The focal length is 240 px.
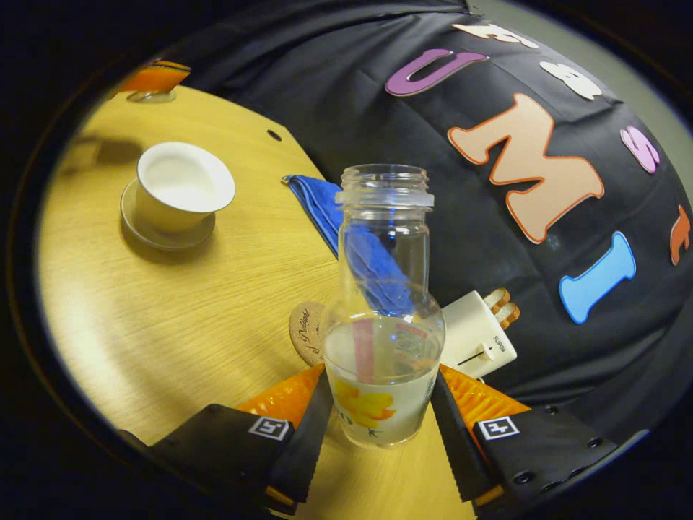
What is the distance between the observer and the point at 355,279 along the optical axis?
0.10 metres

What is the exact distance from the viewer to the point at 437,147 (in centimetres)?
49.5

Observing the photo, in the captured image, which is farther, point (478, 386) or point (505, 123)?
point (505, 123)

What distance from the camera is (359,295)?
0.10 m

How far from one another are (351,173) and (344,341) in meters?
0.08

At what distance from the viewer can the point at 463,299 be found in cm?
42.8

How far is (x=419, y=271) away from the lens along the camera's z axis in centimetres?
9.3

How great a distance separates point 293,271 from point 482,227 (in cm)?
44.3

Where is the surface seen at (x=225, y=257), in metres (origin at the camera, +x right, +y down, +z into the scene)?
(-0.127, -0.004, 0.217)

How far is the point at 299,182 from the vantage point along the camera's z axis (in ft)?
1.50

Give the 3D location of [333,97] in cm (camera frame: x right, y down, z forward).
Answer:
(-8.0, -63.0, 60.9)

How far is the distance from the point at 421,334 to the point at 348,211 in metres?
0.07

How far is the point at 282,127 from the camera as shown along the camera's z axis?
72.6 centimetres

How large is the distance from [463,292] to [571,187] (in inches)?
17.35

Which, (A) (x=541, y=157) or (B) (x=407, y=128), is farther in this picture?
(B) (x=407, y=128)

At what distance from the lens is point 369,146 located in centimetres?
58.6

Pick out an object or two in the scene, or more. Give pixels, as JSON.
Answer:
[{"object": "teacup", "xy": [179, 184]}]

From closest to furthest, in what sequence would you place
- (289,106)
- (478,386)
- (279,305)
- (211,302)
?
(478,386) → (211,302) → (279,305) → (289,106)
